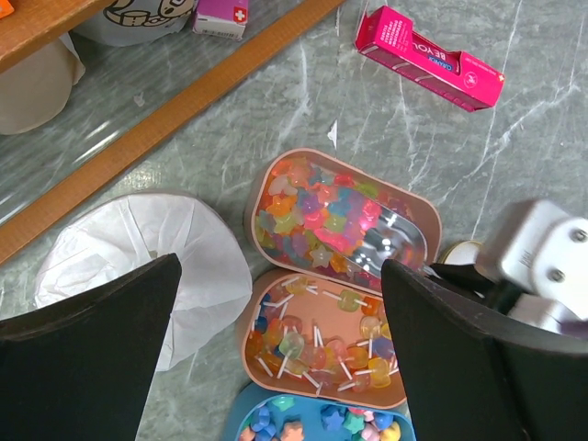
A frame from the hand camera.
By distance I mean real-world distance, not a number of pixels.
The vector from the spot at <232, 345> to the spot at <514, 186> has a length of 385 mm.
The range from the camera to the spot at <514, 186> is 444 mm.
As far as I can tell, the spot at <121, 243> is 193 mm from the camera.
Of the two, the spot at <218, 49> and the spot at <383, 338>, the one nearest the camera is the spot at <218, 49>.
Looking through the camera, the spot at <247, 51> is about 298 mm away.
